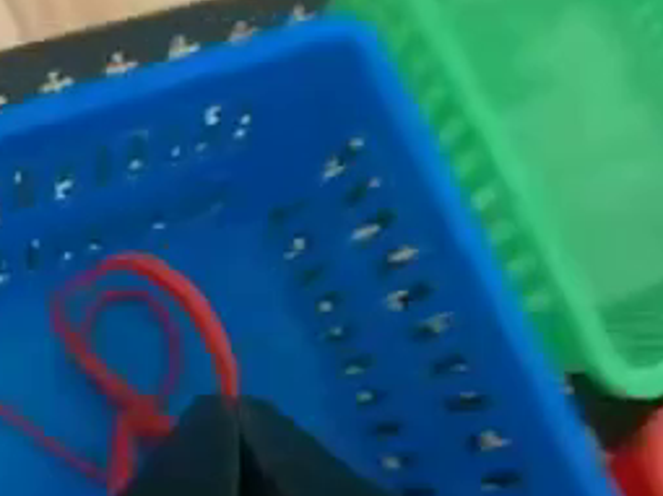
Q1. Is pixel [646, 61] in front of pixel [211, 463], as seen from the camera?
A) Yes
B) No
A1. B

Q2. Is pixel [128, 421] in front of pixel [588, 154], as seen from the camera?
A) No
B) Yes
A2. B

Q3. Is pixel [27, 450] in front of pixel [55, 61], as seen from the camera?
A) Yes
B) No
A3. A

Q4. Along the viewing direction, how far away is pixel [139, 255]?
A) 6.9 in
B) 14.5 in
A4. A

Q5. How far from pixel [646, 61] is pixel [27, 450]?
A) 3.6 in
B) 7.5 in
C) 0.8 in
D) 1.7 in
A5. B

